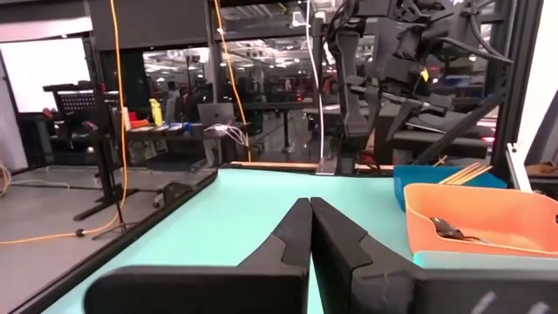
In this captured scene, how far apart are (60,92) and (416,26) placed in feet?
8.754

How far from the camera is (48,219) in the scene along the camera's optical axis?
2512 millimetres

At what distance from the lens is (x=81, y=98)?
2.188 metres

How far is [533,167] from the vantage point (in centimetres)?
112.9

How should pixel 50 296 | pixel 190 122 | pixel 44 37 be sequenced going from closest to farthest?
pixel 50 296, pixel 190 122, pixel 44 37

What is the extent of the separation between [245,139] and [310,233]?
2.400 meters

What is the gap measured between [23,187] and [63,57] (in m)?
1.670

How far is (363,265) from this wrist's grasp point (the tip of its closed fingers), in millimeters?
51

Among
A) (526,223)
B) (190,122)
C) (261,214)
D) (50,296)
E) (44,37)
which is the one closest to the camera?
(50,296)

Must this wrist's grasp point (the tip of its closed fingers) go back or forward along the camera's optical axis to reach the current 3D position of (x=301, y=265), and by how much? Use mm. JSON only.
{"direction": "back", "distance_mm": 52}

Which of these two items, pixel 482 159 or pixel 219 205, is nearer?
pixel 219 205

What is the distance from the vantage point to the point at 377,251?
0.065m

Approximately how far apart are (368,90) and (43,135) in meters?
5.088

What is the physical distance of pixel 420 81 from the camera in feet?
1.552

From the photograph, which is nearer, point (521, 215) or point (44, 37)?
point (521, 215)

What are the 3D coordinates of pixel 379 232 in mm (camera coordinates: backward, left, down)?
(-514, -179, 132)

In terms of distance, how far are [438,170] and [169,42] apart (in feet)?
11.821

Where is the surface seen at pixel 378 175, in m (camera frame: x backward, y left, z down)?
(-0.752, -0.259, 0.042)

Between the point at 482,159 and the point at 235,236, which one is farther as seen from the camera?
the point at 482,159

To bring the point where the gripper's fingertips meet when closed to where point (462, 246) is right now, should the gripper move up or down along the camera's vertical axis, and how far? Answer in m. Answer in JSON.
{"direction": "down", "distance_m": 0.096}

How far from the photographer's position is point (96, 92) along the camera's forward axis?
6.960 feet

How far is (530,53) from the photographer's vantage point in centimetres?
59.4

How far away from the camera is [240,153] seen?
2.518m

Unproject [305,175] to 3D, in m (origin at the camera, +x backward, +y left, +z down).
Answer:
(-0.785, -0.066, 0.044)

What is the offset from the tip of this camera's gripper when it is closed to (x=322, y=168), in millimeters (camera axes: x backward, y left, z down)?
(-699, -105, 6)

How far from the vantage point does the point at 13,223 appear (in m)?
2.447

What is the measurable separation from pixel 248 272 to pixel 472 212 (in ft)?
1.830
